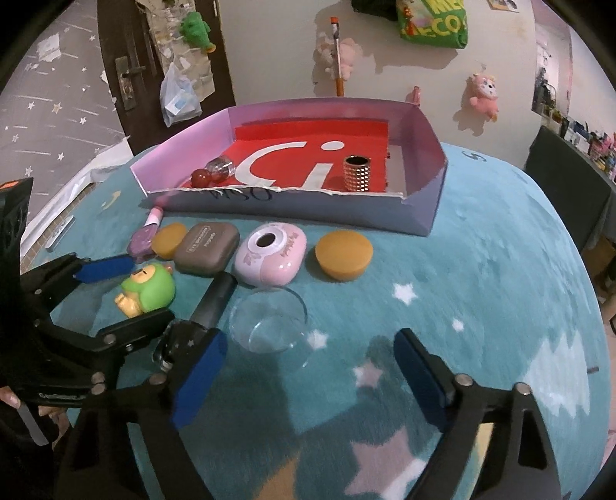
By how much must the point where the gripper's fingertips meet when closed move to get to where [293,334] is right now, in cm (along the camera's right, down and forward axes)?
(-1.0, 0.3, 0.4)

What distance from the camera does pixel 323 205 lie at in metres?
0.172

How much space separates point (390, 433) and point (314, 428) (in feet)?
0.125

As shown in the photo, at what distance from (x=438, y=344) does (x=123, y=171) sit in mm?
697

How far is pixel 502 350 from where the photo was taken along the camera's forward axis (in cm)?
10.3

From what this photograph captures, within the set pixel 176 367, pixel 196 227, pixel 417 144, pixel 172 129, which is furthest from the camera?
pixel 172 129

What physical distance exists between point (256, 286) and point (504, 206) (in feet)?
0.895

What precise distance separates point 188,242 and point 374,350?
0.157 meters

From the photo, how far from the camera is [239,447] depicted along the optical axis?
0.300 feet

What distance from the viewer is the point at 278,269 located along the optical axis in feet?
0.463

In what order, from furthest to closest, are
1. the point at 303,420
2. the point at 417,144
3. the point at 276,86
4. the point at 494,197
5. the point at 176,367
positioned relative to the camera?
the point at 276,86, the point at 417,144, the point at 494,197, the point at 303,420, the point at 176,367

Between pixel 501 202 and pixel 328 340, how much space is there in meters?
0.253

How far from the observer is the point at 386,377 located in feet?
0.361

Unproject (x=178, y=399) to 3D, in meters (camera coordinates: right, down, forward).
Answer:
(-0.042, 0.042, 0.059)

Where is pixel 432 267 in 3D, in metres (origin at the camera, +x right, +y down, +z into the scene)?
(0.089, 0.000, 0.153)

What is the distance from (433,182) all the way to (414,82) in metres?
1.186

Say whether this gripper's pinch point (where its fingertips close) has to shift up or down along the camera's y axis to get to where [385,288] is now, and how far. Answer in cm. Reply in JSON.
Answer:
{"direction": "up", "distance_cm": 2.2}

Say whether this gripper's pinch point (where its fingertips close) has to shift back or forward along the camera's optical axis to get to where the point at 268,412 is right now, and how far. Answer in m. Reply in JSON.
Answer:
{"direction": "back", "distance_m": 0.025}

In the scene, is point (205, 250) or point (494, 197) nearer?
point (205, 250)

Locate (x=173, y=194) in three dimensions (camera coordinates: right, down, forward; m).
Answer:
(-0.133, -0.071, 0.198)

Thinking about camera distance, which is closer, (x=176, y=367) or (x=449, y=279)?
(x=176, y=367)

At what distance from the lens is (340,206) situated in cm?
16.8

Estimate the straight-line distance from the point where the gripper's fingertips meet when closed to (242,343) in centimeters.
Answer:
4.2

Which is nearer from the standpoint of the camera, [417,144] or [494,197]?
[494,197]

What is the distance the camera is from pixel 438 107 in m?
0.871

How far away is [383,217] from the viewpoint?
0.167 meters

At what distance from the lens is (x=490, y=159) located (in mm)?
279
